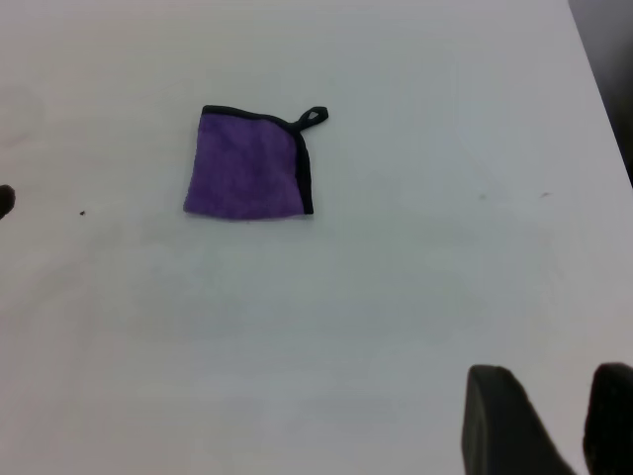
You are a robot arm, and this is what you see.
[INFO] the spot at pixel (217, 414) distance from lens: 18.3 in
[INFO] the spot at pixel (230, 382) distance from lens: 18.8 in
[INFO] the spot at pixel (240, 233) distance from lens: 21.6 in
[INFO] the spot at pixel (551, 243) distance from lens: 21.5 in
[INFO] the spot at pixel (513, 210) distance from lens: 22.2 in
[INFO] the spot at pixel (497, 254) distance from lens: 21.2 in
